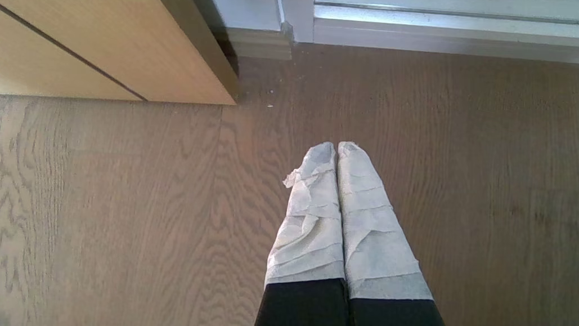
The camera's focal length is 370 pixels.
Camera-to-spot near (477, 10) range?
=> 55.2 centimeters
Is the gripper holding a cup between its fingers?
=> No, there is no cup between the gripper's fingers.
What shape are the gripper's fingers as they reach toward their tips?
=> They are long and tapered, narrowing toward rounded tips.
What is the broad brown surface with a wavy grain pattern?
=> It is a wood or wood-look floor.
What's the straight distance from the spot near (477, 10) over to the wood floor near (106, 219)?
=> 67.8 centimeters
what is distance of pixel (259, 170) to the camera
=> 60.6 centimeters
